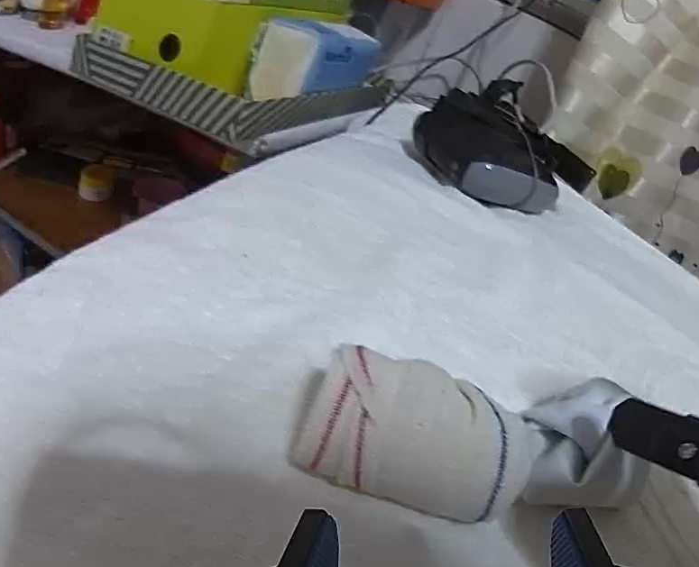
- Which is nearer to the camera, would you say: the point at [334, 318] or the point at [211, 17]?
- the point at [334, 318]
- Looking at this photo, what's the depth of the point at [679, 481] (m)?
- ~0.251 metres
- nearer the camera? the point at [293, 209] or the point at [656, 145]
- the point at [293, 209]
